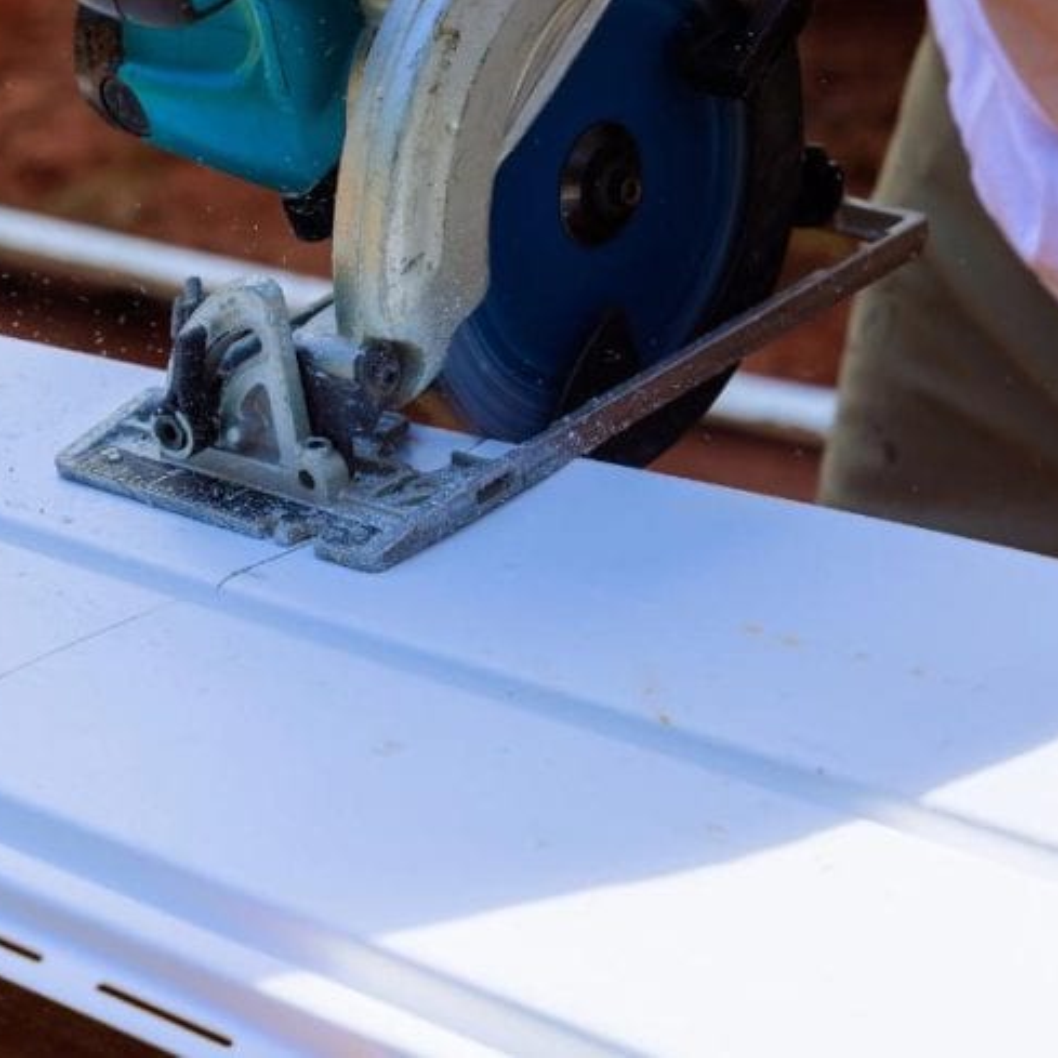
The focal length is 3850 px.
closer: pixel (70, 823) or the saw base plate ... Pixel (70, 823)
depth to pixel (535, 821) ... 906 mm
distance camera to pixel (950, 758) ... 923 mm
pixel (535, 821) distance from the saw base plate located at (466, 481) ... 160 mm
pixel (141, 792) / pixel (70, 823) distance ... 21 mm
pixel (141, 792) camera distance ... 912 mm
